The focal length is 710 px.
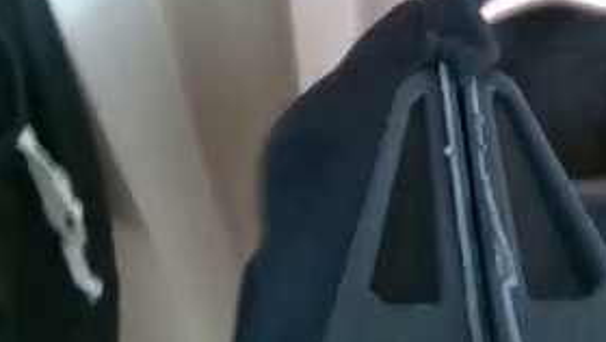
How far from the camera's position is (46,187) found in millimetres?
426

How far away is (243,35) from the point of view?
694 mm

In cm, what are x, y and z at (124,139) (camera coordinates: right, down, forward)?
(-16.9, -3.2, 70.6)

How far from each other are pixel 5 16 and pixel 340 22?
0.392 m

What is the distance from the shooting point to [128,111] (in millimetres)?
700

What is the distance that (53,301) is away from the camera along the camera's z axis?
46.0 cm

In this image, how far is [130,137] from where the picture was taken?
2.336 ft

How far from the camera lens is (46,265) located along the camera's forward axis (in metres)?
0.445

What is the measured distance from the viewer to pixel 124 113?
2.274 feet

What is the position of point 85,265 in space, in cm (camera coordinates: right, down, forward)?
(-14.0, 6.0, 48.9)

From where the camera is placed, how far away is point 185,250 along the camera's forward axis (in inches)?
35.11

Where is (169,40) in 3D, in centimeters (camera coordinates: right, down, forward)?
(-12.9, -13.1, 70.7)

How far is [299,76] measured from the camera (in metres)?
0.736

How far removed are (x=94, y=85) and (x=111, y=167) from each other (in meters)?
0.095
